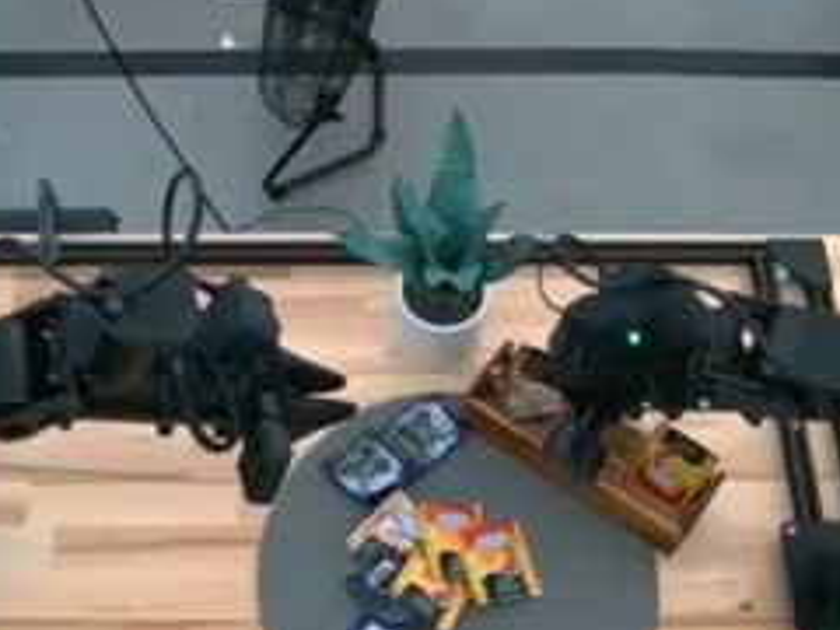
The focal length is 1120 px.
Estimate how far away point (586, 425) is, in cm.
89.8
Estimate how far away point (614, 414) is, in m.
0.931
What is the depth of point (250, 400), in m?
0.808
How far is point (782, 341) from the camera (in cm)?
77.0
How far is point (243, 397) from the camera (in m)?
0.788
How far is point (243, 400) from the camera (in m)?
0.788
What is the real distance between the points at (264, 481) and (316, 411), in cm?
8.3
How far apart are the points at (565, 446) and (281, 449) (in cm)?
26.3
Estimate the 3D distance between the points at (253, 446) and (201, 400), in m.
0.059
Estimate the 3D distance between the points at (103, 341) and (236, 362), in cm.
10.0
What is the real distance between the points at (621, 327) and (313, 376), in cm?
23.0
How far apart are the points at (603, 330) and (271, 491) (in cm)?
30.3
